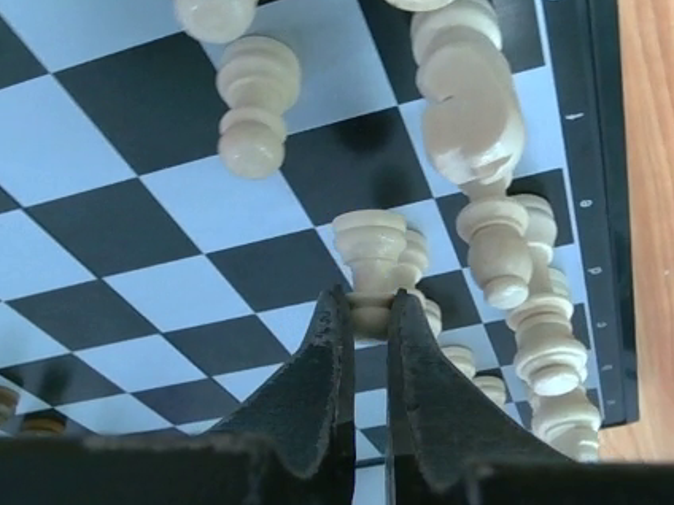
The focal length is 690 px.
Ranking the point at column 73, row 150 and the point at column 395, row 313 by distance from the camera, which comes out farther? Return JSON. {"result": "point at column 73, row 150"}
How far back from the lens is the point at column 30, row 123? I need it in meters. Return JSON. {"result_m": 0.150}
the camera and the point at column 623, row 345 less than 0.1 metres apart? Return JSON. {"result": false}
